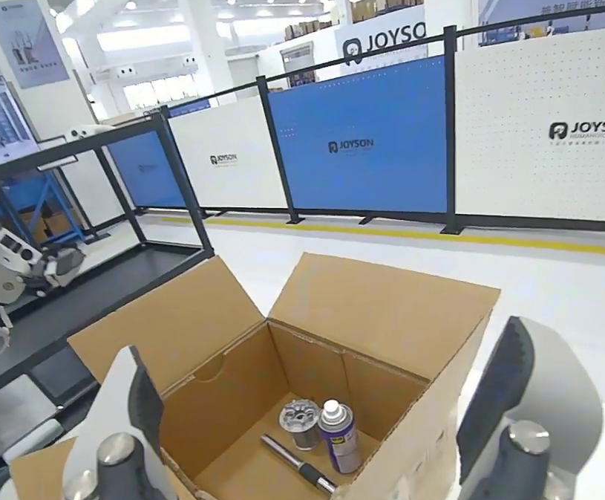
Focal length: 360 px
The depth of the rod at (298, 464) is 0.4 m.
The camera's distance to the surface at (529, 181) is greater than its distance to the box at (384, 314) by 1.7 m.
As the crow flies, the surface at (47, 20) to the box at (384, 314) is 3.9 m.
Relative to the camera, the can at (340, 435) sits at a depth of 0.4 m.
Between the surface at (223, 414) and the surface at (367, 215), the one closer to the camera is the surface at (223, 414).
